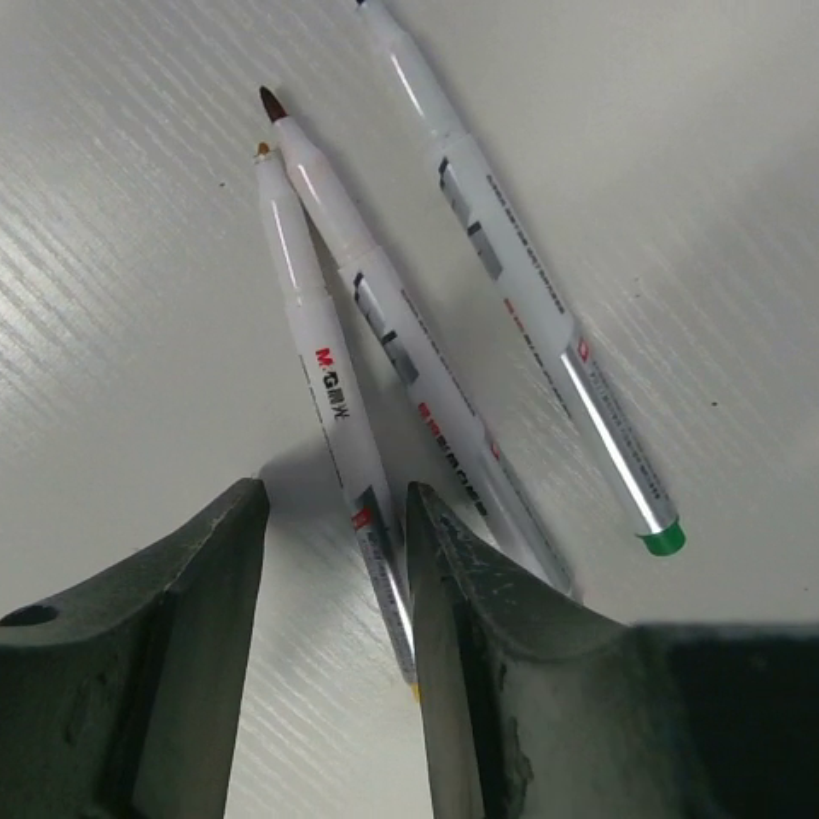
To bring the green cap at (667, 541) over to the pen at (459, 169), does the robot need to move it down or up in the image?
up

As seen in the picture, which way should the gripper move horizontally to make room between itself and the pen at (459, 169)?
left

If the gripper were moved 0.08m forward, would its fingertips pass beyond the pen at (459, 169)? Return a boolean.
true

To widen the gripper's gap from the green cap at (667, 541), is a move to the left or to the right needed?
left

